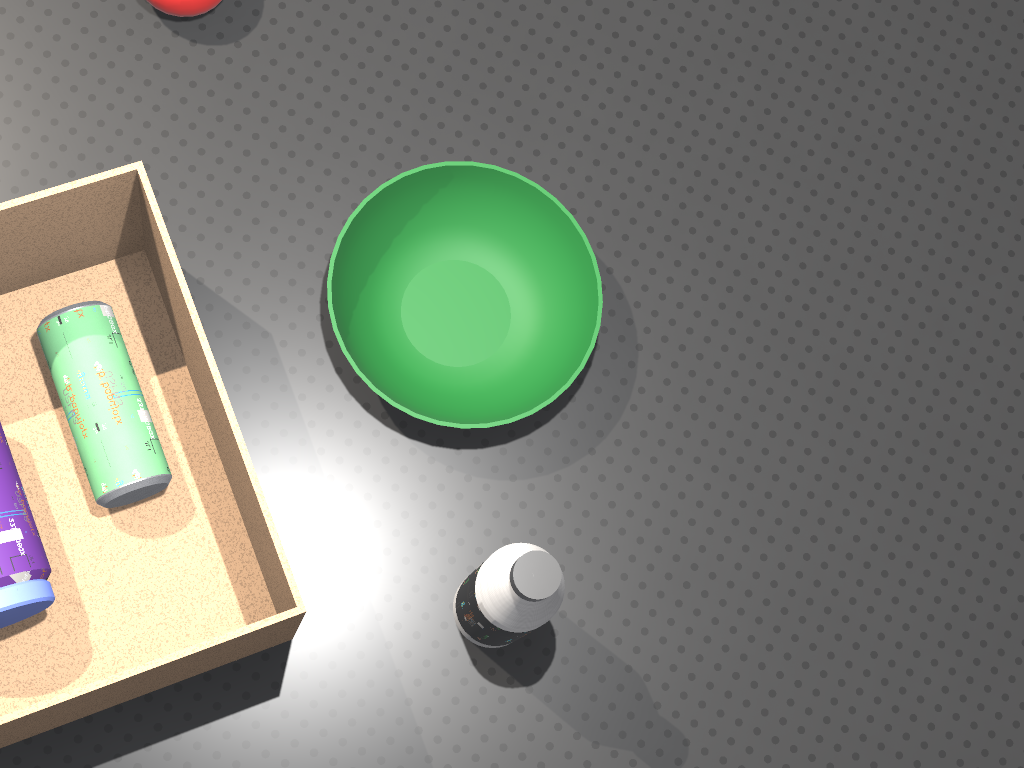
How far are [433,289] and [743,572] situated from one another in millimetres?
304

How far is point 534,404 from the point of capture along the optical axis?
1270 mm

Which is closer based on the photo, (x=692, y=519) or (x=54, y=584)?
(x=54, y=584)

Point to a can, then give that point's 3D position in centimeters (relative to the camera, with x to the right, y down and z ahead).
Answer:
[103,404], at (-27.2, 1.4, 121.4)

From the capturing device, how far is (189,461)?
1.27 meters

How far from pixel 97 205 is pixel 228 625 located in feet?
0.98

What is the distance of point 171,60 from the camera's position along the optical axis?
133.7 cm

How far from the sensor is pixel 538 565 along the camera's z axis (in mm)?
1112

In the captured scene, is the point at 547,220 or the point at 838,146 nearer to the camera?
the point at 547,220

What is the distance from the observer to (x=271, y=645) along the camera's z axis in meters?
1.24

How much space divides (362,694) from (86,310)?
32.2 cm

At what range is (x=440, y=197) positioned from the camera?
4.314 ft

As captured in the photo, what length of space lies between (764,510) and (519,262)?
25.5 centimetres

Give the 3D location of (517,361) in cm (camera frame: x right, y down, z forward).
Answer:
(0.4, -1.6, 131.8)

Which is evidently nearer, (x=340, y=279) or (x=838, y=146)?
(x=340, y=279)

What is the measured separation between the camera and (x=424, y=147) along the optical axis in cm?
135.4

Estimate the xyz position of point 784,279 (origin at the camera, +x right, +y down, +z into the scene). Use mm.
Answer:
(206, -79, 1377)

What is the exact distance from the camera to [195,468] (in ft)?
4.16
